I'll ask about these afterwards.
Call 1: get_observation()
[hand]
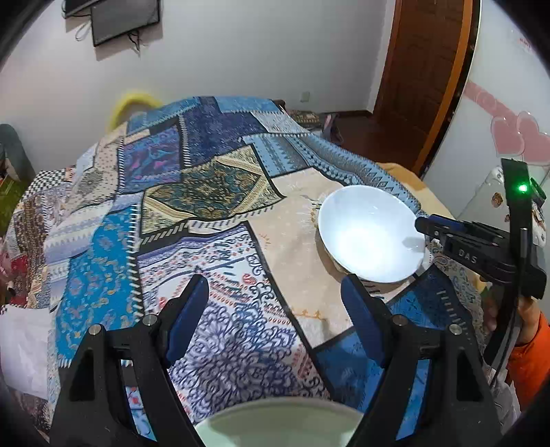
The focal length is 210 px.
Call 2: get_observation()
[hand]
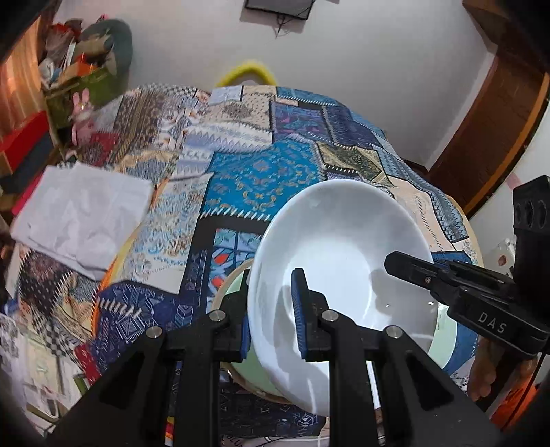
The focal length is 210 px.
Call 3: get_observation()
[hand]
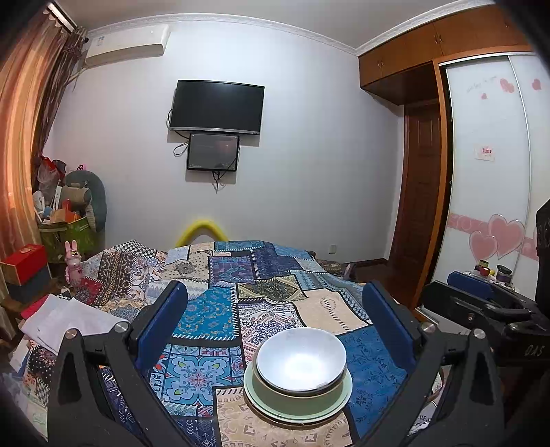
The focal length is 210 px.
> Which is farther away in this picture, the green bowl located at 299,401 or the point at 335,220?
the point at 335,220
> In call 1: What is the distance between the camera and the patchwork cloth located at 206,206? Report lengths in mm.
about 322mm
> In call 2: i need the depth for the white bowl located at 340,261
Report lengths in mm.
about 147mm
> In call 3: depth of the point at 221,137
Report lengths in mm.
about 1497mm
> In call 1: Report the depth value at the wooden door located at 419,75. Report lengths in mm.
about 1135mm
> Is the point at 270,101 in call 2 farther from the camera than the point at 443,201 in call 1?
nope
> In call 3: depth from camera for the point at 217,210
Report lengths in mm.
about 1691mm
